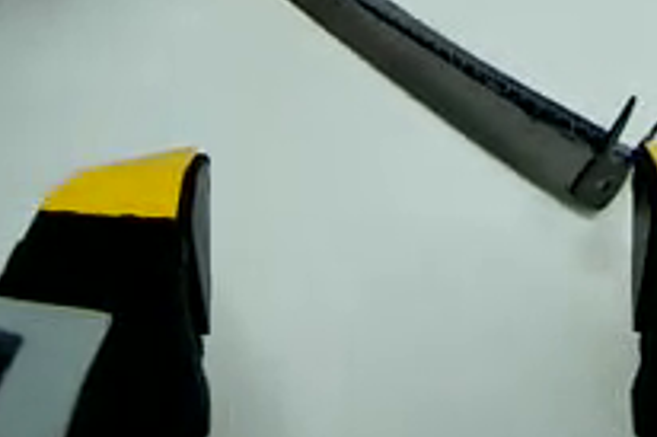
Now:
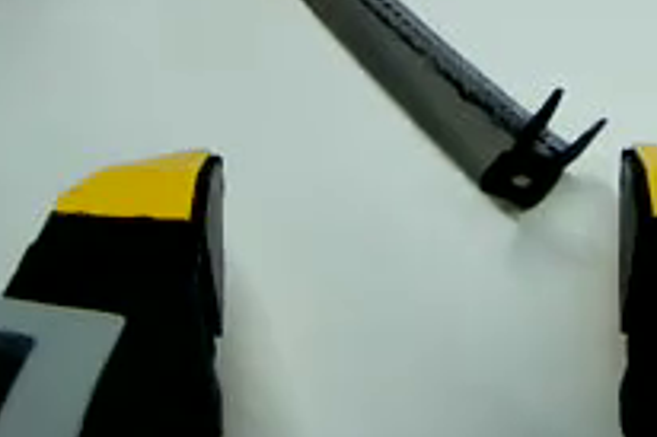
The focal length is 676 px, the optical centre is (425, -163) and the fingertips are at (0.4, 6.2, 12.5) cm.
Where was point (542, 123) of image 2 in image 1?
[616, 133]
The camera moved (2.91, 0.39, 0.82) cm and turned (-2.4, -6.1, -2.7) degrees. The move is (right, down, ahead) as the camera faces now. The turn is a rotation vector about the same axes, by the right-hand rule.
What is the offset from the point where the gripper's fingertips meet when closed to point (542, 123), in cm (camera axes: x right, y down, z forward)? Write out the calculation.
In image 1: (616, 133)
Lens distortion: large, but it mostly cancels out here
Without the rotation = (616, 133) rotated by (2.4, 6.1, 2.7) degrees = (678, 120)
Disparity in x = 678 - 542 = 136 px
Pixels from centre = 678 - 425 = 253 px
Depth = (focal length * move right - pixels from centre * move ahead) / disparity = (676 * 2.91 - 253 * 0.82) / 136 = (1967.16 - 207.46) / 136 = 1759.7 / 136 = 12.9 cm
Right of the camera ~ 2.4 cm
Down from the camera ~ 5.9 cm
Offset = (right, down, depth) - fingertips = (2.4, 5.9, 12.9) - (0.4, 6.2, 12.5) = (2.0, -0.3, 0.4) cm
Between the fingers? maybe
